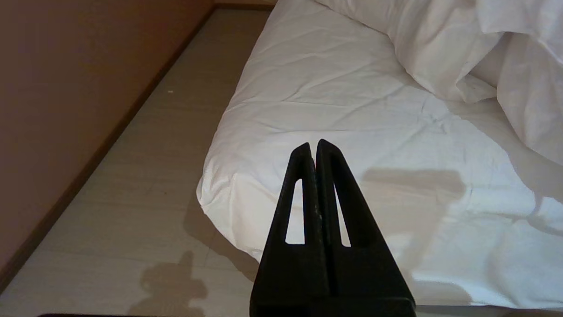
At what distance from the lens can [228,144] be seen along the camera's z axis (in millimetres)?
449

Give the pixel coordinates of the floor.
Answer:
[142, 179]

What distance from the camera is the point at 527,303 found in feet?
1.39

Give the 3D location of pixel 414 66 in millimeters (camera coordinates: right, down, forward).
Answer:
(231, -159, 519)

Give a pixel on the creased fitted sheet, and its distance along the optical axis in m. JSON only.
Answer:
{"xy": [343, 106], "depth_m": 0.497}

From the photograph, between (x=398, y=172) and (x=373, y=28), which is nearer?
(x=398, y=172)

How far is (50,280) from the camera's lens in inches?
29.98

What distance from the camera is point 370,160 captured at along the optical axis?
43.0 cm

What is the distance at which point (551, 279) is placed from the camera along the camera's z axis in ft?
1.32

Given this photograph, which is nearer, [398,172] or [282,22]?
[398,172]

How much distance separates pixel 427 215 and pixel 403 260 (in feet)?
0.24

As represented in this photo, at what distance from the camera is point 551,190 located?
0.40 meters

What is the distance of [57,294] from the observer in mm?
747

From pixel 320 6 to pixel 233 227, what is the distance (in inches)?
24.43

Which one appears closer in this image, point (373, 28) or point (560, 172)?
point (560, 172)

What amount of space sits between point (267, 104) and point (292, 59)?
0.16 metres

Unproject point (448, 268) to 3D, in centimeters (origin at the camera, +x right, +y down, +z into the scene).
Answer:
(23.8, 15.8, 41.7)

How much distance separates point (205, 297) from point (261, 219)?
45.4cm

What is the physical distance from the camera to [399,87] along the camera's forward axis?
53.7cm
